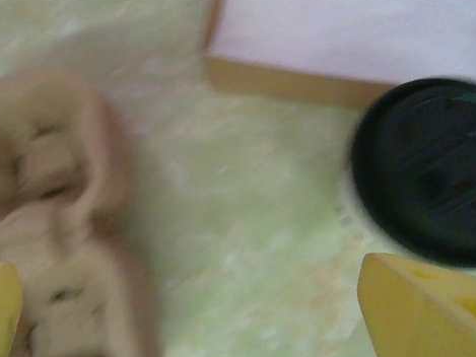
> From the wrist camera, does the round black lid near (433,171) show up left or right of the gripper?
right
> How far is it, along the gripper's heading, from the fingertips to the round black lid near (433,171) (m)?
0.074 m
